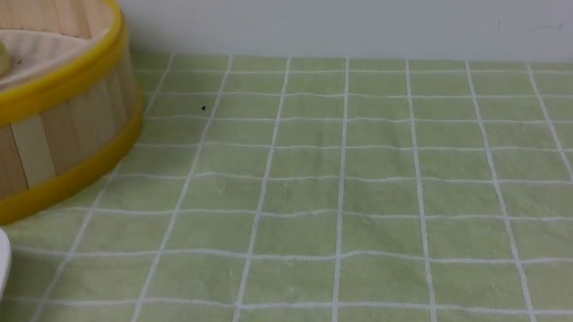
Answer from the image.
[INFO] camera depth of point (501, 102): 54 cm
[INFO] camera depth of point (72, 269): 39 cm
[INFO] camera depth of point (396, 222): 41 cm
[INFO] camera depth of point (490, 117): 52 cm
